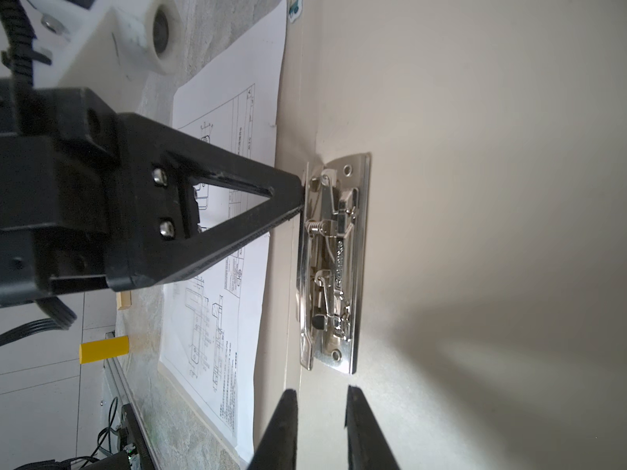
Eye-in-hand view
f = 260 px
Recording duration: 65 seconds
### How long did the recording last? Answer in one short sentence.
The recording lasted 65 seconds.

### The metal clip @ (337, 264) is less than 0.07 meters from camera, true? (yes/no)
no

### Measure the straight-line distance from the surface at (520, 354) to the folder @ (528, 203). Report lengths in metres. Use a full sentence.
The folder @ (528, 203) lies at a distance from the surface at (520, 354) of about 0.05 meters.

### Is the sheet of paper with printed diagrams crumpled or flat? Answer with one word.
Flat

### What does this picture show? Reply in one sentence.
A black robotic arm part reaches towards a shiny metal clip mechanism on a beige surface, with printed paper lying beside it.

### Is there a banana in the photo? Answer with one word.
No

